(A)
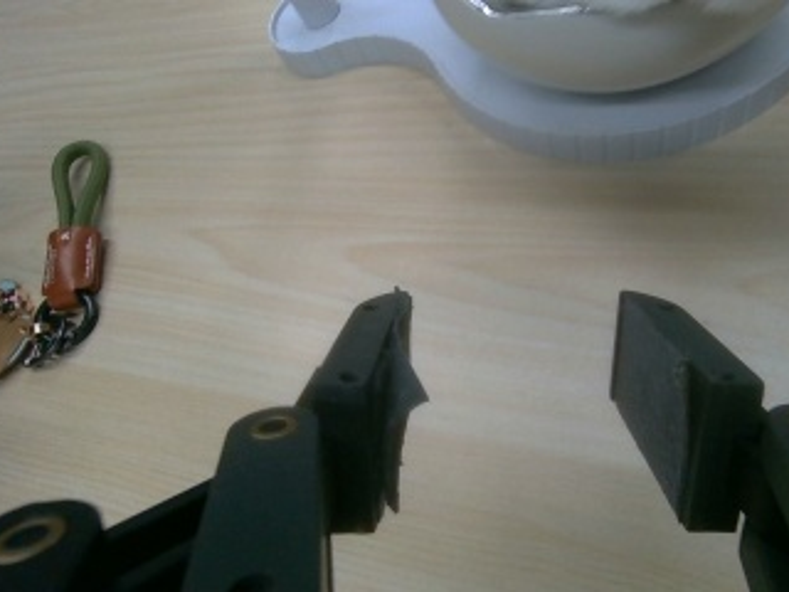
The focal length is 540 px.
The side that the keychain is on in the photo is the left.
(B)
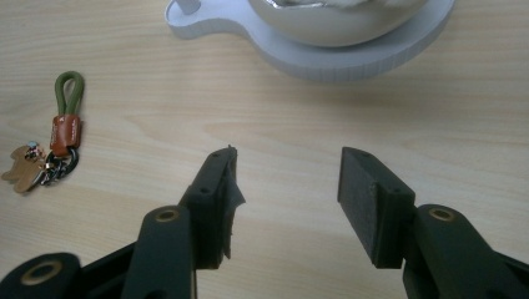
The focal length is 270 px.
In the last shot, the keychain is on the left.
